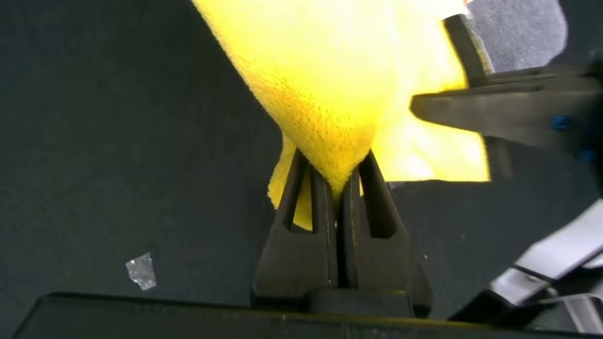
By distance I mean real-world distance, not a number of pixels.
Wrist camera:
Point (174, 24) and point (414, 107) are 0.182 m apart.
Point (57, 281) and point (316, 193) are 0.211 m apart.
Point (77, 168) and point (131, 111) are 0.053 m apart.
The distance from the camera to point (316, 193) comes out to 0.102 m.
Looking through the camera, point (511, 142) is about 0.343 m away.
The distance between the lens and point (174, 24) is 0.224 m.
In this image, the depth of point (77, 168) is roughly 0.208 m.
